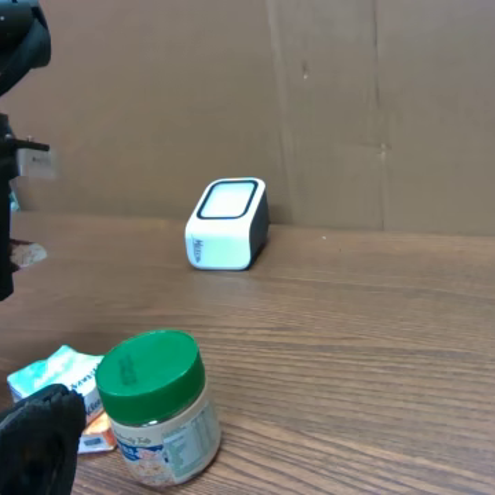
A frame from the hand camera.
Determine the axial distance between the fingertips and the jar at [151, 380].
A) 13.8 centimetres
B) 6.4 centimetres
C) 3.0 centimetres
A)
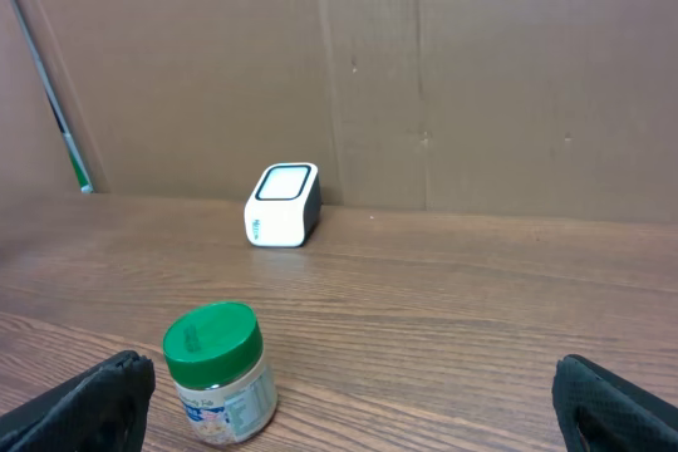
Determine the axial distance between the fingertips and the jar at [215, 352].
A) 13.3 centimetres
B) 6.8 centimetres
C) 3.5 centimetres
A)
